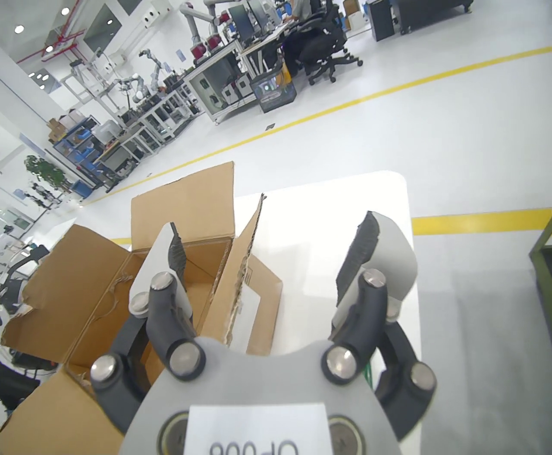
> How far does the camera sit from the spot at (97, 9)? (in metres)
4.494 m.
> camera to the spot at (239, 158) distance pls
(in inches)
91.5 in.
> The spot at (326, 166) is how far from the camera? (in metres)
1.515 m.
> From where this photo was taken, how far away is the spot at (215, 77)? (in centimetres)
320.7 cm.
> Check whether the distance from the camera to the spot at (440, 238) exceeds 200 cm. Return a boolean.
False
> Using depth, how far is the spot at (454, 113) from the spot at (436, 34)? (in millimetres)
1601 mm.
